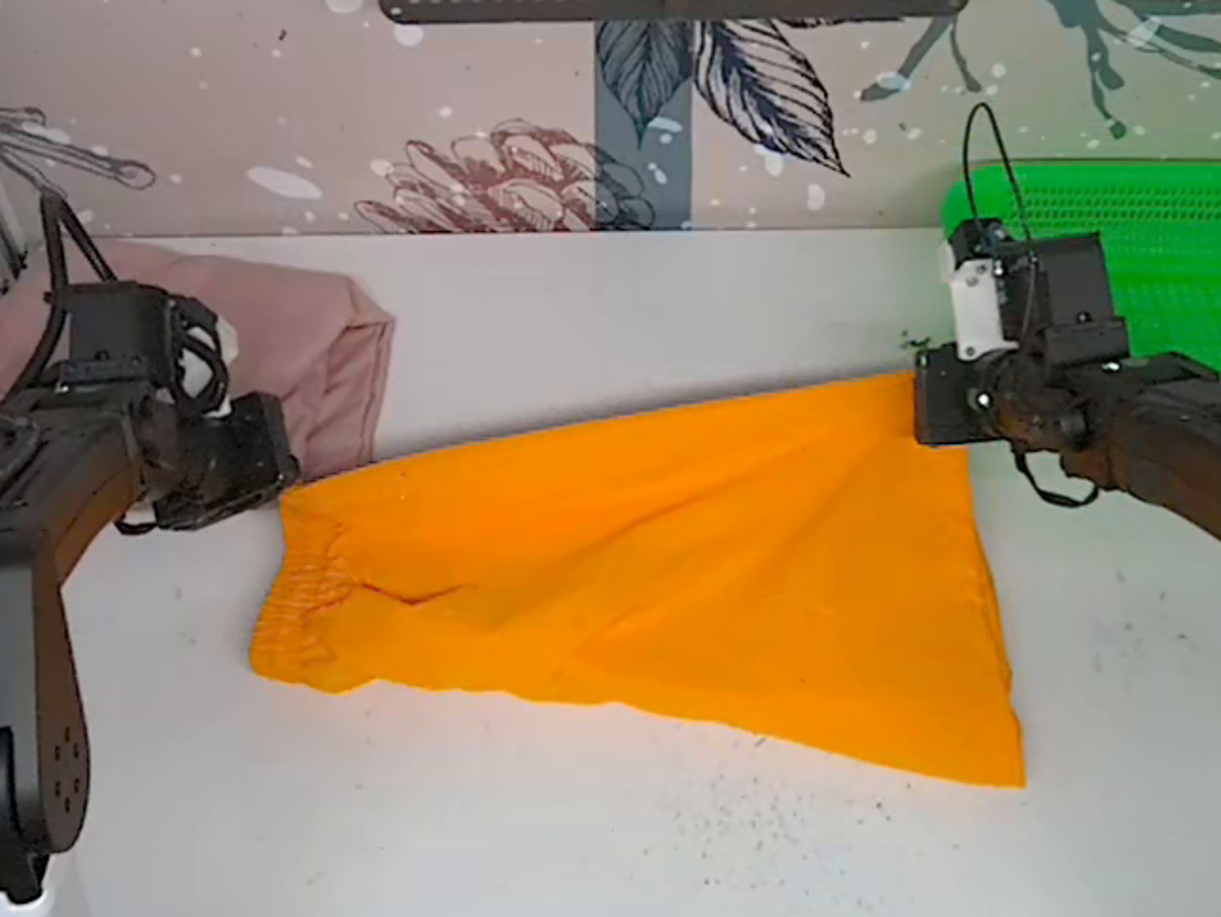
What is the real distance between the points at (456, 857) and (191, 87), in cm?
65.2
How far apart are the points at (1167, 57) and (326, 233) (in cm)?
74.2
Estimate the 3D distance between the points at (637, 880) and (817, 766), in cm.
14.1
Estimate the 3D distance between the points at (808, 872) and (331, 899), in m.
0.305
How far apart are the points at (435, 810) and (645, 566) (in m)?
0.219
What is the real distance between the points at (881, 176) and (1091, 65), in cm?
19.3
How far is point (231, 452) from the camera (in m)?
0.879
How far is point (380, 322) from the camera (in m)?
1.170
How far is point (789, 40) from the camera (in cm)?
112.7
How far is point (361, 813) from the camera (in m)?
0.897
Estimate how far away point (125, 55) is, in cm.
111.7
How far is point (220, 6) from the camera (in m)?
1.090
